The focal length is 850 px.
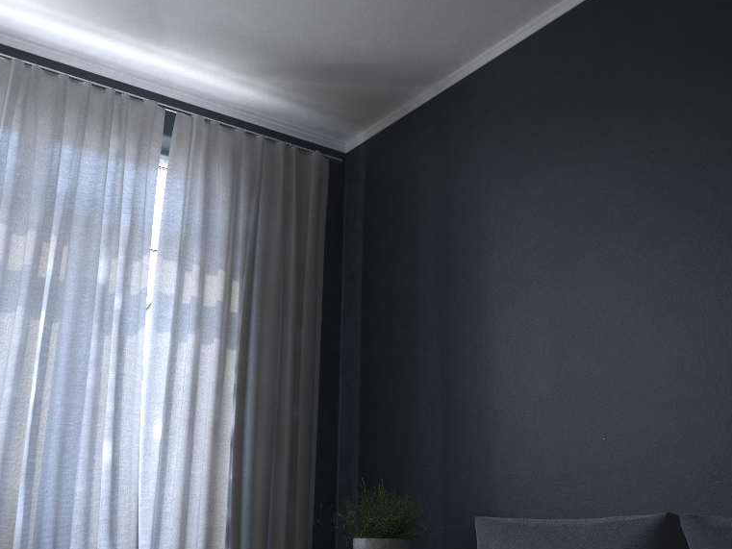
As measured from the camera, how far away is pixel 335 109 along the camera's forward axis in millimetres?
4744

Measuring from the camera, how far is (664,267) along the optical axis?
3.09 meters

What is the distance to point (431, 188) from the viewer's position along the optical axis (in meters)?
4.36

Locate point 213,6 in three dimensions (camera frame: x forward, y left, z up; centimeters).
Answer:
(385, 70, 122)

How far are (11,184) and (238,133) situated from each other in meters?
1.21

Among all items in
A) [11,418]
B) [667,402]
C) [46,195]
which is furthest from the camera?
[46,195]

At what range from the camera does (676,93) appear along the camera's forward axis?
3.19m

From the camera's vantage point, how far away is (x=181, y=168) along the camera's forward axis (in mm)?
4277

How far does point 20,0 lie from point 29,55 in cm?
37

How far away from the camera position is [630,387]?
10.2ft

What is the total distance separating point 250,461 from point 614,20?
2577 millimetres

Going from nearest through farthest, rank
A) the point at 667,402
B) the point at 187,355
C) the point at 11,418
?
1. the point at 667,402
2. the point at 11,418
3. the point at 187,355

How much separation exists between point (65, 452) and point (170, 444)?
1.53 ft

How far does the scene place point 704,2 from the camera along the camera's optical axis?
3.16 meters

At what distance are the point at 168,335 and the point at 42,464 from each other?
81 cm

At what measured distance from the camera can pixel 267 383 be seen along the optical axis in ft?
13.8

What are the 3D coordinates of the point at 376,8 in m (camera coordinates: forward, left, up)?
(3.85, -0.05, 1.21)

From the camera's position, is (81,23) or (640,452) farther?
(81,23)

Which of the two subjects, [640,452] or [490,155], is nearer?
[640,452]

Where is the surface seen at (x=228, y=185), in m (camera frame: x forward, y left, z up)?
(4.41, 0.72, 0.47)

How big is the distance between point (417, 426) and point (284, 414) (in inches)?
26.3

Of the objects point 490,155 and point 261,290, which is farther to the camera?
point 261,290

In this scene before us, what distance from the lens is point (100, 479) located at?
3.60 m
